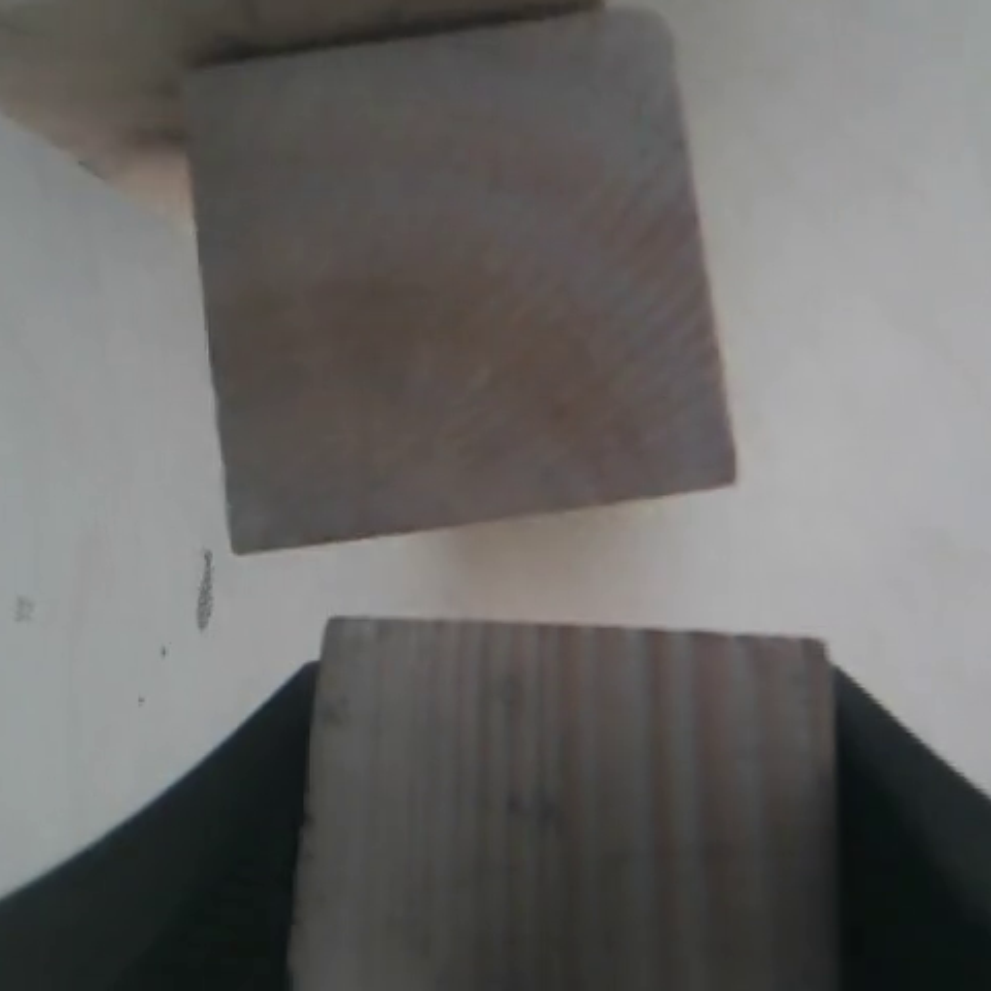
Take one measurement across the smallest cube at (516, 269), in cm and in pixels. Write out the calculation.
True size: about 6.1 cm
Endpoints: (208, 313), (700, 244)
Size in the image = sqrt((700 - 208)^2 + (313 - 244)^2) = 497 px
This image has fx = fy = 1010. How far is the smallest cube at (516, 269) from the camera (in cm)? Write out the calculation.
Distance from the camera = focal length * true size / size in the image = 1010 * 6.1 / 497 = 12.4 cm
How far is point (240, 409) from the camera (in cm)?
12.4
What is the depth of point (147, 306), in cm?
19.2
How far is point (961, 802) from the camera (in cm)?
8.2
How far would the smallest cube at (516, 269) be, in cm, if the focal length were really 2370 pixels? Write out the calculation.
Distance from the camera = focal length * true size / size in the image = 2370 * 6.1 / 497 = 29.1 cm
